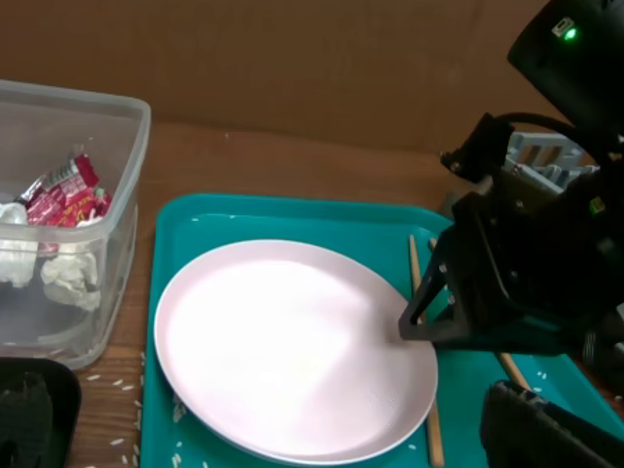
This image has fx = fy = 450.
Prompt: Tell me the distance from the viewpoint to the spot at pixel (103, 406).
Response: About 246 mm

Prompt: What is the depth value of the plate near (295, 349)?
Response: About 308 mm

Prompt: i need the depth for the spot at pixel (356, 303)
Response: About 354 mm

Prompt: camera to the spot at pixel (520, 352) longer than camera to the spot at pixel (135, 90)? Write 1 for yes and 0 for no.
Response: 0

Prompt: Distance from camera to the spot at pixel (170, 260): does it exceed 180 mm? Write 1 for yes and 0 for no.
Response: 1

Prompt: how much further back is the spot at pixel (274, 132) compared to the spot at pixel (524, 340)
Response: About 368 mm

